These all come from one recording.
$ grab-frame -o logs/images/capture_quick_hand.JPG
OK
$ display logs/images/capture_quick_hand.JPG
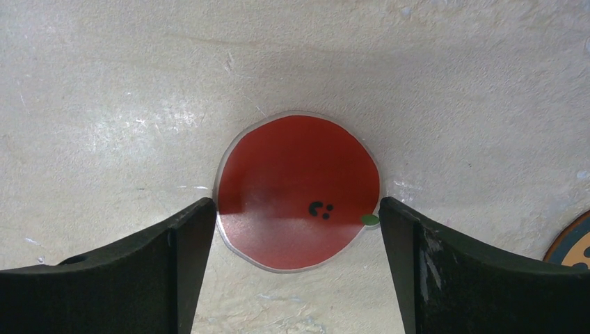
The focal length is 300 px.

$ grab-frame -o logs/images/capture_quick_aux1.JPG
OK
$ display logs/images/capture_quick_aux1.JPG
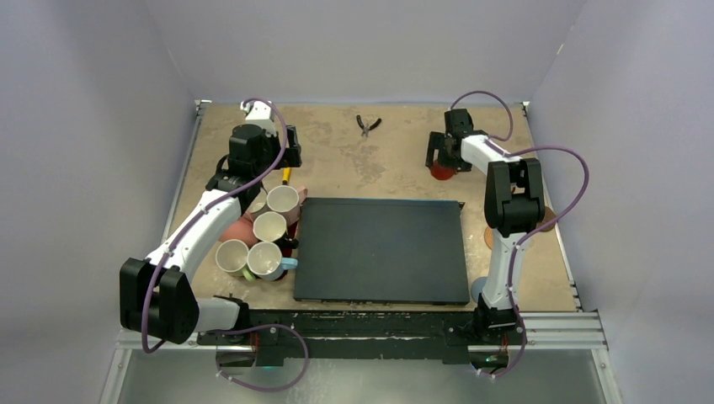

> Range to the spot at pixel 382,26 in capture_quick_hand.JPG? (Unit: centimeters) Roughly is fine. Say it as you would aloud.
twelve centimetres
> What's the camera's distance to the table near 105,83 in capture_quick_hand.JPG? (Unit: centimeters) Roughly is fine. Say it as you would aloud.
thirteen centimetres
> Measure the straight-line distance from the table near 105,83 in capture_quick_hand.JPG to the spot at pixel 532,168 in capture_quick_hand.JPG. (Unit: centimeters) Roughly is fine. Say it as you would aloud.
twenty centimetres
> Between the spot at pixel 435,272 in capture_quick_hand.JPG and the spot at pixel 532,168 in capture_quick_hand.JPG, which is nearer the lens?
the spot at pixel 435,272 in capture_quick_hand.JPG
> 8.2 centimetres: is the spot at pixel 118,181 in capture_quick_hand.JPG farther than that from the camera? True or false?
true
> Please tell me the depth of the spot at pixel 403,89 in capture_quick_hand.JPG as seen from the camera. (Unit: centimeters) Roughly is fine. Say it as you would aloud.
thirteen centimetres
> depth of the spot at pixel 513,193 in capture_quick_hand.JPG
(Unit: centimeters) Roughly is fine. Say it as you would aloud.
fifteen centimetres
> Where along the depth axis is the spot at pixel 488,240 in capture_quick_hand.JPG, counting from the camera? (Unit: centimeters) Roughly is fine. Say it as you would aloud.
sixteen centimetres
